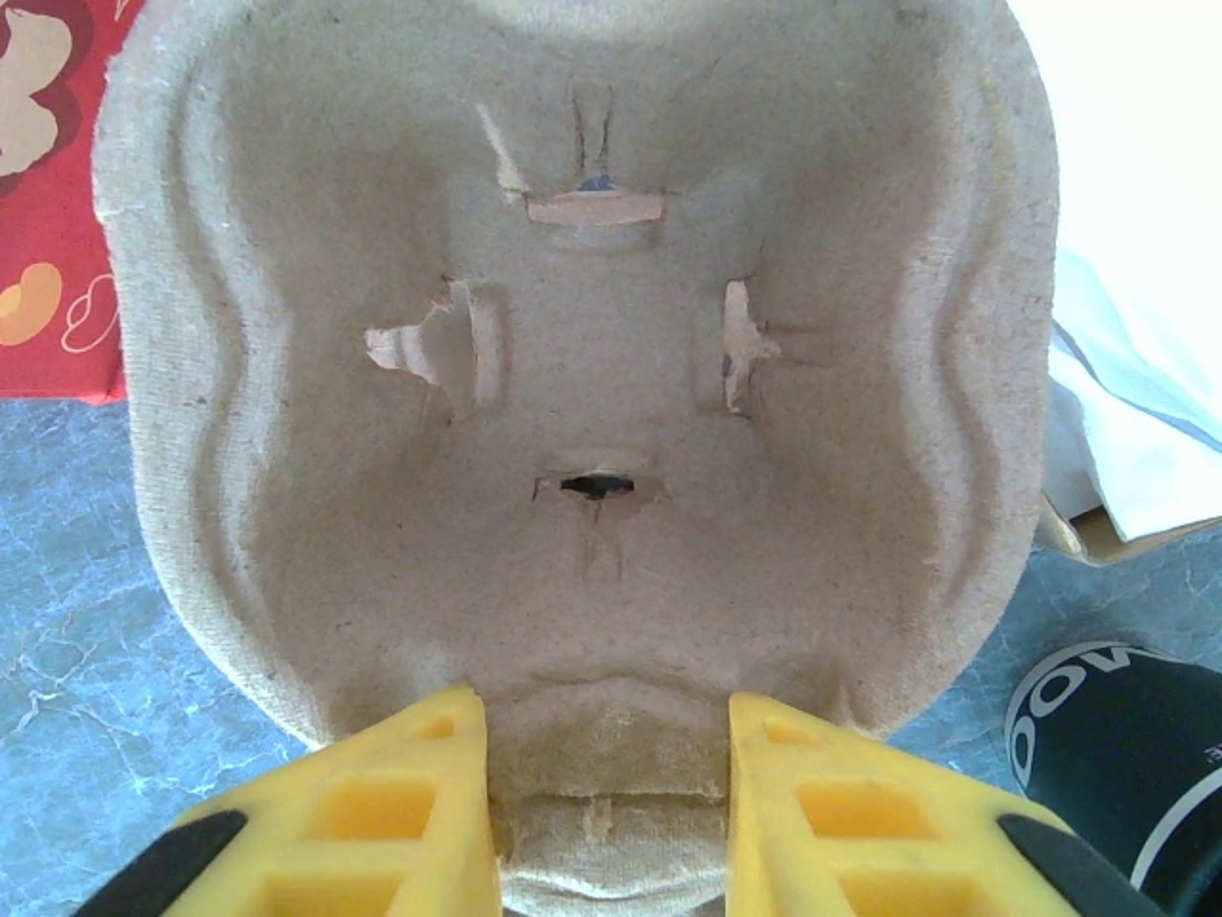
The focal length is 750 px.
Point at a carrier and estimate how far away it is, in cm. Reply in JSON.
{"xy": [592, 383], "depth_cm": 15.5}
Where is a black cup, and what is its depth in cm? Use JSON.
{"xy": [1127, 738], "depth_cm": 17.7}
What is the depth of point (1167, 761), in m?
0.16
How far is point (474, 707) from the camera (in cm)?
8.4
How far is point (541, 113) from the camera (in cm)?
10.4
